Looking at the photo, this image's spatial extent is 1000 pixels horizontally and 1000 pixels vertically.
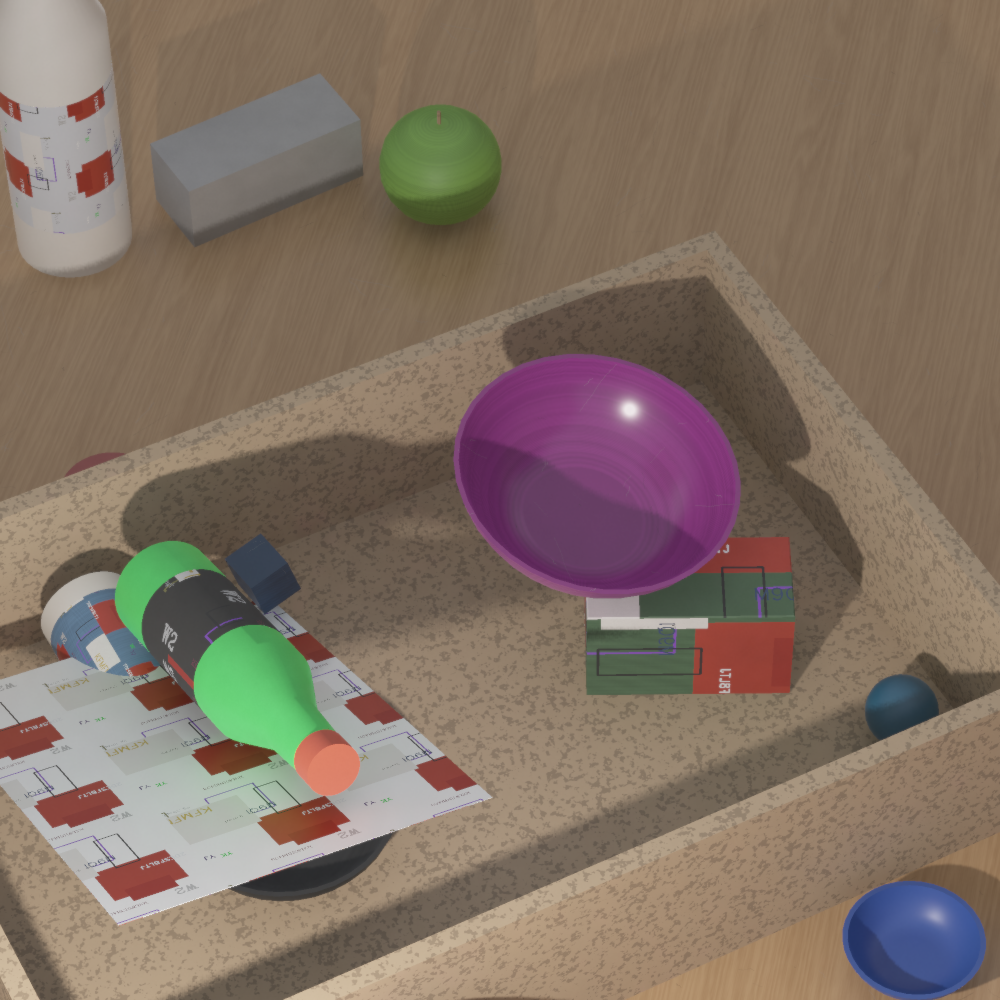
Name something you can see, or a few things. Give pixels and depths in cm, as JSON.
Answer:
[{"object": "block", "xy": [262, 573], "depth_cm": 214.6}, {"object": "bowl", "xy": [914, 940], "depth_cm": 207.4}]

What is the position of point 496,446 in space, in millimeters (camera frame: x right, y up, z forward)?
(-2, 31, 2174)

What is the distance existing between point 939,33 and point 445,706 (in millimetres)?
685

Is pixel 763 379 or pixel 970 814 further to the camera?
pixel 763 379

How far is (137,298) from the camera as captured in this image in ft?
7.946

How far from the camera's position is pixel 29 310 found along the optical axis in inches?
95.11

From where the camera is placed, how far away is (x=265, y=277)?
2.433 metres

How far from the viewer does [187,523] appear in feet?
7.275

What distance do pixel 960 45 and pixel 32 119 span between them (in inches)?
26.14

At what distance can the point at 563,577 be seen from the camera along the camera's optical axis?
2145mm

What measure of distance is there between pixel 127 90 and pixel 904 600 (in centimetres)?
70.2

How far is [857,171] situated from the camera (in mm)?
2493

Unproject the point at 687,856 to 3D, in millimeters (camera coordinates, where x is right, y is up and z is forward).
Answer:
(100, -190, 1983)

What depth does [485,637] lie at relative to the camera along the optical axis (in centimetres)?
222.5

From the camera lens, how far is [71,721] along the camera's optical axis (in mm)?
2063

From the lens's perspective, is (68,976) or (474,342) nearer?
(68,976)

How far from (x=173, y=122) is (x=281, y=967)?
27.68 inches
